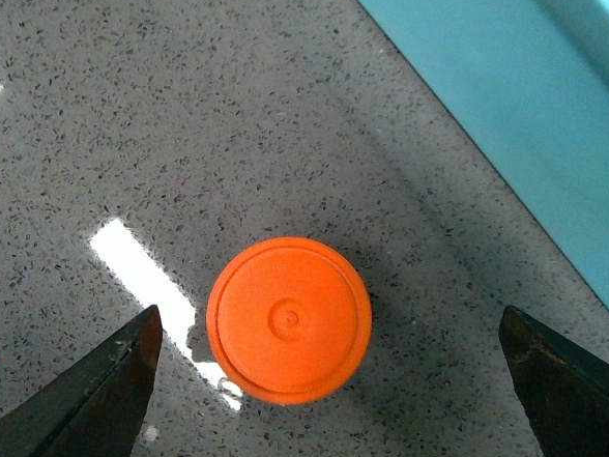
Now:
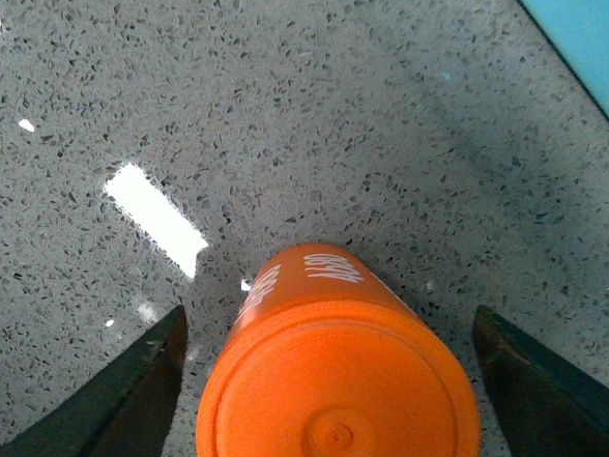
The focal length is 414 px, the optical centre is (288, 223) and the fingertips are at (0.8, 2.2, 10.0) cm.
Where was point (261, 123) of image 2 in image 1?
[249, 159]
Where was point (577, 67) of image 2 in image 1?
[466, 128]
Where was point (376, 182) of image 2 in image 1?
[330, 203]
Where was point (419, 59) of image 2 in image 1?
[361, 119]
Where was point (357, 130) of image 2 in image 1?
[317, 166]
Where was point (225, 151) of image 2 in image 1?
[222, 178]
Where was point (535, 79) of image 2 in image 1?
[440, 135]
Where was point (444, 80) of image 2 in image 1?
[378, 134]
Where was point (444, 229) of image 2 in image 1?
[380, 238]
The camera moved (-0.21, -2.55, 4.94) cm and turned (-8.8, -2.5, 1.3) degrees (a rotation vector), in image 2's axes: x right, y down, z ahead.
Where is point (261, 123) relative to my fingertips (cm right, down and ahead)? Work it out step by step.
In image 1: (249, 159)
Lens distortion: small
With the camera's turn undone = (249, 159) rotated by (8.8, 2.5, -1.3) degrees = (264, 93)
Parallax in y = 93 - 123 = -30 px
Pixels from centre = 93 - 223 = -130 px
Depth = (focal length · move down - pixels from centre · move ahead) / parallax = (414 · (-2.55) - (-130) · 4.94) / (-30) = (-1055.7 - (-642.2)) / (-30) = -413.5 / (-30) = 13.8 cm
Right of the camera = (x - centre x) · depth / focal length = (261 - 288) · 13.8 / 414 = -0.9 cm
Down from the camera = (y - centre y) · depth / focal length = (123 - 223) · 13.8 / 414 = -3.3 cm
From the fingertips = (right, down, depth) - fingertips = (-0.9, -3.3, 13.8) - (0.8, 2.2, 10.0) = (-1.7, -5.5, 3.8) cm
Between the fingers? no
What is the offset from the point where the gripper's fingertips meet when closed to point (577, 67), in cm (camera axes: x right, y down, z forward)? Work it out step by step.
In image 1: (466, 128)
Lens distortion: small
With the camera's turn undone = (466, 128) rotated by (8.8, 2.5, -1.3) degrees = (494, 51)
Parallax in x = 494 - 577 = -83 px
Pixels from centre = 494 - 288 = 206 px
Depth = (focal length · move right - pixels from centre · move ahead) / parallax = (414 · (-0.21) - 206 · 4.94) / (-83) = (-86.94 - 1017.64) / (-83) = -1104.58 / (-83) = 13.3 cm
Right of the camera ≈ 9.4 cm
Down from the camera ≈ -5.1 cm
From the fingertips = (right, down, depth) - fingertips = (9.4, -5.1, 13.3) - (0.8, 2.2, 10.0) = (8.6, -7.3, 3.3) cm
Between the fingers? no
